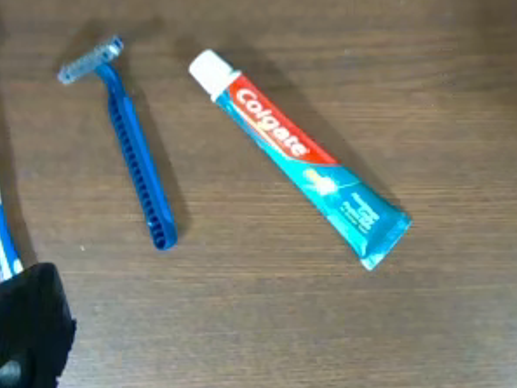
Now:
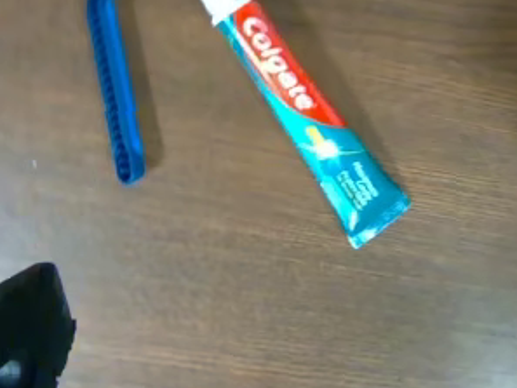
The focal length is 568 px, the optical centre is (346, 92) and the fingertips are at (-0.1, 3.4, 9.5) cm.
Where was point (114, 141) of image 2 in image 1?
[147, 216]
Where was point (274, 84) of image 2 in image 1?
[270, 139]
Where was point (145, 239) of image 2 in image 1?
[186, 298]
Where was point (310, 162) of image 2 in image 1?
[314, 200]
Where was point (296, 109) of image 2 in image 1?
[293, 156]
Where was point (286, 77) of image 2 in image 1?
[279, 131]
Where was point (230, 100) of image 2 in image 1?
[238, 162]
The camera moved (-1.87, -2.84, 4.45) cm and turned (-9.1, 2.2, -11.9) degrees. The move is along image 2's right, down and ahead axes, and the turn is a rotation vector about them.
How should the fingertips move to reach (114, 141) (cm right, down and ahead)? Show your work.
Match in image 1: (147, 216)
Lens distortion: small
With the camera's turn undone = (147, 216) rotated by (9.1, -2.2, 11.9) degrees = (114, 80)
Disparity in y = 80 - 141 = -61 px
Pixels from centre = 80 - 92 = -12 px
Depth = (focal length · move down - pixels from centre · move ahead) / disparity = (568 · (-2.84) - (-12) · 4.45) / (-61) = (-1613.12 - (-53.4)) / (-61) = -1559.72 / (-61) = 25.6 cm
Right of the camera = (x - centre x) · depth / focal length = (114 - 346) · 25.6 / 568 = -10.5 cm
Down from the camera = (y - centre y) · depth / focal length = (141 - 92) · 25.6 / 568 = 2.2 cm
Offset = (right, down, depth) - fingertips = (-10.5, 2.2, 25.6) - (-0.1, 3.4, 9.5) = (-10.4, -1.2, 16.1) cm
Between the fingers? no
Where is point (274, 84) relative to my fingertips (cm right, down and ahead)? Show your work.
Match in image 1: (270, 139)
Lens distortion: small
With the camera's turn undone = (270, 139) rotated by (9.1, -2.2, 11.9) degrees = (249, 30)
Disparity in y = 30 - 84 = -54 px
Pixels from centre = 30 - 92 = -62 px
Depth = (focal length · move down - pixels from centre · move ahead) / disparity = (568 · (-2.84) - (-62) · 4.45) / (-54) = (-1613.12 - (-275.9)) / (-54) = -1337.22 / (-54) = 24.8 cm
Right of the camera = (x - centre x) · depth / focal length = (274 - 346) · 24.8 / 568 = -3.1 cm
Down from the camera = (y - centre y) · depth / focal length = (84 - 92) · 24.8 / 568 = -0.3 cm
Offset = (right, down, depth) - fingertips = (-3.1, -0.3, 24.8) - (-0.1, 3.4, 9.5) = (-3.0, -3.7, 15.3) cm
Between the fingers? no
